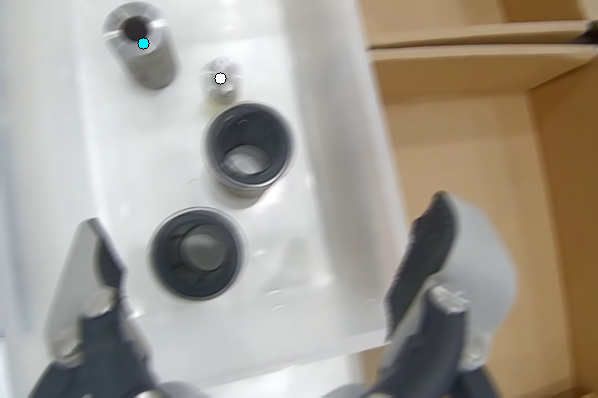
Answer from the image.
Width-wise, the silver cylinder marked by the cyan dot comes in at 3.5 cm.
